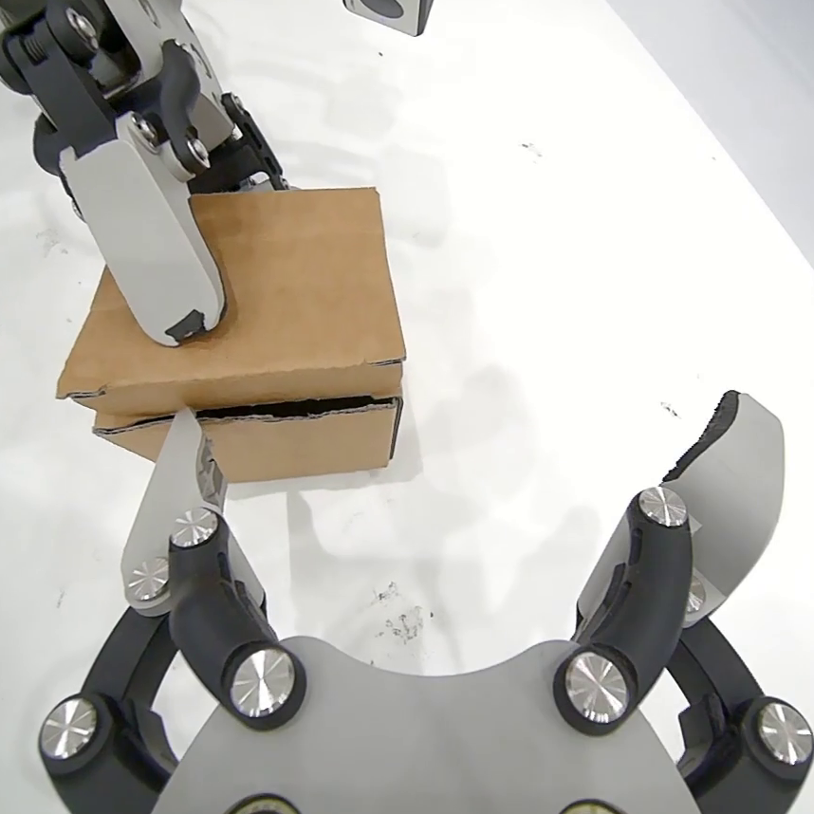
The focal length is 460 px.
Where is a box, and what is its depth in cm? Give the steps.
Pixel: (292, 388)
Opposite edges: (74, 344), (400, 331)
Size in pixels = √((400 - 74)² + (344 - 331)²) = 326 px
Actual size ≈ 8.4 cm
Distance from the camera = focal length × actual size / size in pixels = 460 × 8.4 / 326 = 11.9 cm
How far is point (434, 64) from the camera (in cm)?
29.4
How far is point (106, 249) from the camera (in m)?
0.110
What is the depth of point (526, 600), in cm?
19.8
